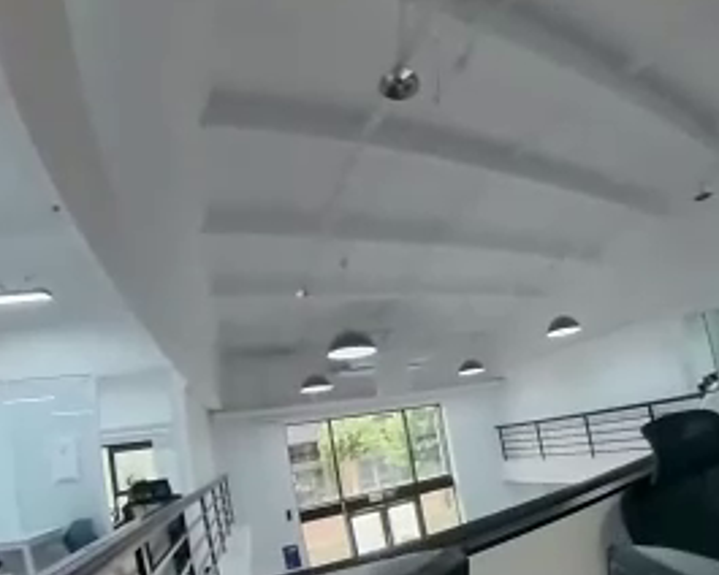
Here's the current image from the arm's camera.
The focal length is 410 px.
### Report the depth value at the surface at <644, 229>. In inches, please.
199.3

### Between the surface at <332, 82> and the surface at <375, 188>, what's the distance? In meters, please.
1.424

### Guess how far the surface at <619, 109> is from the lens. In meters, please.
3.093

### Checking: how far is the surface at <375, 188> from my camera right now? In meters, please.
4.397

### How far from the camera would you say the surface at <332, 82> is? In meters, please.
3.126

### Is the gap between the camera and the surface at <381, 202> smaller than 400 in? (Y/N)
Y

